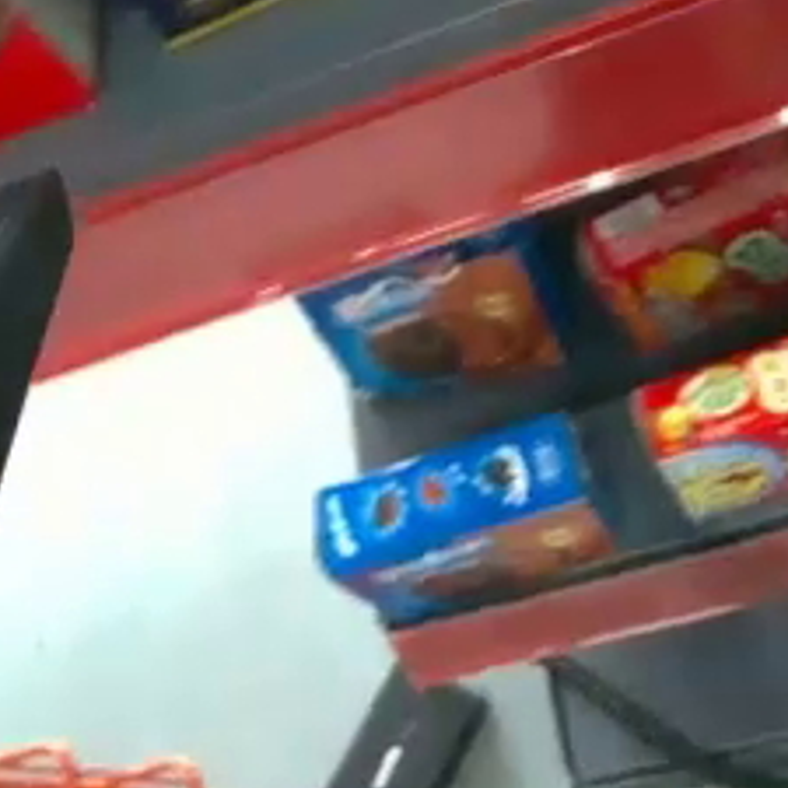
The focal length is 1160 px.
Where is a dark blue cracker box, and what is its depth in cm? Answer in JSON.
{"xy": [450, 530], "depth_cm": 54.6}
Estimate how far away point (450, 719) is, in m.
1.019
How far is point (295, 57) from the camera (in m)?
0.265
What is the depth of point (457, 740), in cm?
101.1
